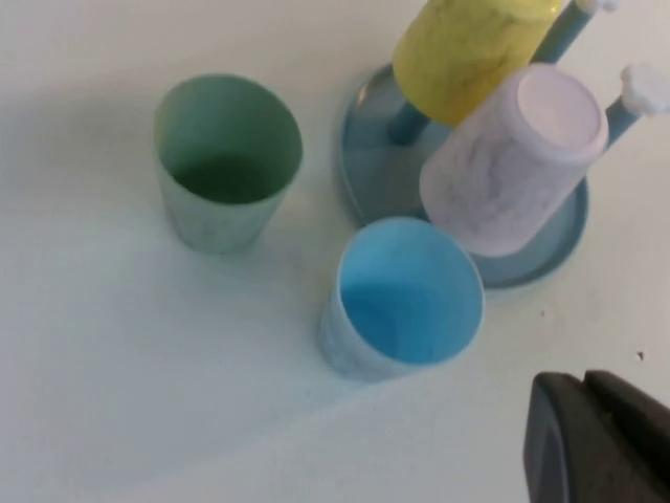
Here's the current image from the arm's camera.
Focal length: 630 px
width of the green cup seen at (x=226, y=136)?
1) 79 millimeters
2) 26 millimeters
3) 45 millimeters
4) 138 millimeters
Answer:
1
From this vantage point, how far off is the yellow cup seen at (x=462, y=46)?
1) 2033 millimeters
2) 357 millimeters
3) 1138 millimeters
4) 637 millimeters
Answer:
2
